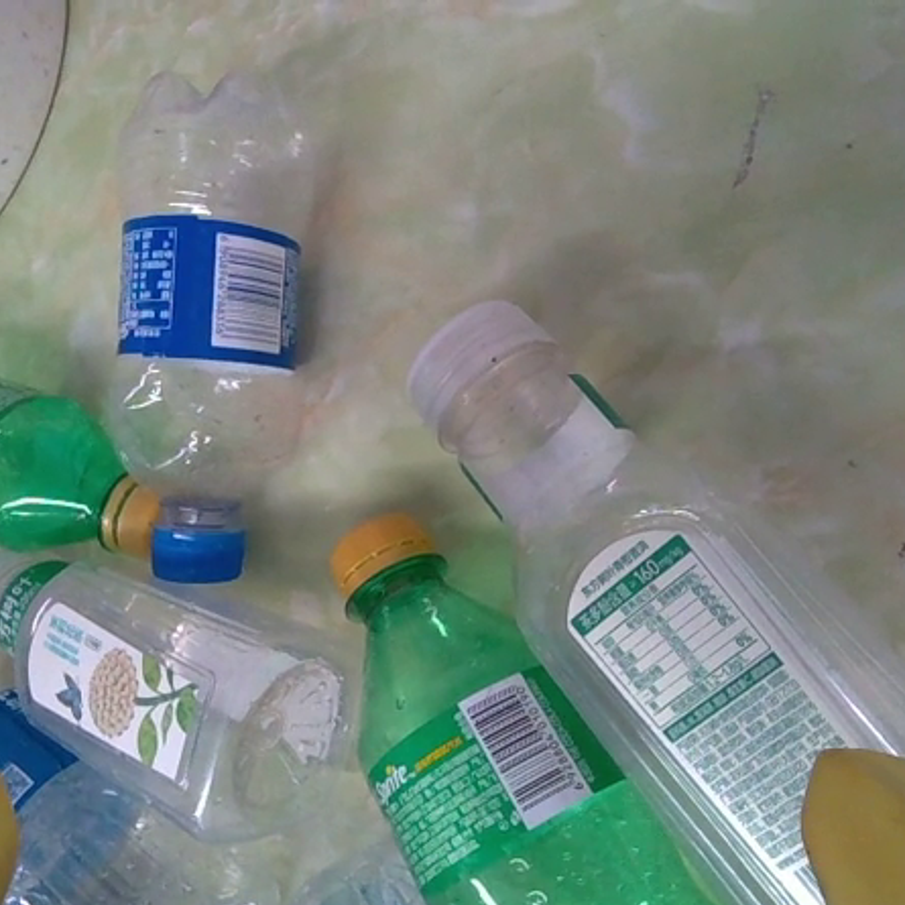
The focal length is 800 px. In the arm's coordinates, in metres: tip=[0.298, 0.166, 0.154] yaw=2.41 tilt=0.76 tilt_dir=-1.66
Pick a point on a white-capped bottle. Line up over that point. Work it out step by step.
White-capped bottle: pixel (714, 661)
Spot straight below the gripper: (603, 713)
Offset right in the image ~ 0.023 m
Offset up in the image ~ 0.010 m
Image right, in the arm's axes = (cos(yaw), sin(yaw)) = (cos(2.41), sin(2.41)) = (-0.744, 0.668)
Image up, in the arm's axes = (-sin(yaw), cos(yaw)) = (-0.668, -0.744)
Move = offset right * image right + offset up * image up = 0.023 * (-0.744, 0.668) + 0.010 * (-0.668, -0.744) = (-0.024, 0.008) m
New position = tip + move = (0.298, 0.166) + (-0.024, 0.008) = (0.274, 0.174) m
Distance to move = sqrt((-0.024)**2 + 0.008**2) = 0.025 m
Lined up to begin with (within 0.02 m)? 0.025 >= 0.02, so no
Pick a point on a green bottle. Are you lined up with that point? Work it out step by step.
Green bottle: pixel (9, 462)
Spot straight below the gripper: (603, 713)
Offset right in the image ~ -0.204 m
Offset up in the image ~ 0.075 m
Image right, in the arm's axes = (cos(yaw), sin(yaw)) = (cos(2.41), sin(2.41)) = (-0.744, 0.668)
Image up, in the arm's axes = (-sin(yaw), cos(yaw)) = (-0.668, -0.744)
Move = offset right * image right + offset up * image up = -0.204 * (-0.744, 0.668) + 0.075 * (-0.668, -0.744) = (0.102, -0.192) m
New position = tip + move = (0.298, 0.166) + (0.102, -0.192) = (0.400, -0.026) m
Distance to move = sqrt(0.102**2 + (-0.192)**2) = 0.217 m
Lined up (within 0.02 m)? 0.217 >= 0.02, so no
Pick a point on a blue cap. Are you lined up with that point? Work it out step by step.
Blue cap: pixel (186, 554)
Spot straight below the gripper: (603, 713)
Offset right in the image ~ -0.136 m
Offset up in the image ~ 0.041 m
Image right, in the arm's axes = (cos(yaw), sin(yaw)) = (cos(2.41), sin(2.41)) = (-0.744, 0.668)
Image up, in the arm's axes = (-sin(yaw), cos(yaw)) = (-0.668, -0.744)
Move = offset right * image right + offset up * image up = -0.136 * (-0.744, 0.668) + 0.041 * (-0.668, -0.744) = (0.074, -0.121) m
New position = tip + move = (0.298, 0.166) + (0.074, -0.121) = (0.372, 0.045) m
Distance to move = sqrt(0.074**2 + (-0.121)**2) = 0.142 m
Lined up (within 0.02 m)? 0.142 >= 0.02, so no
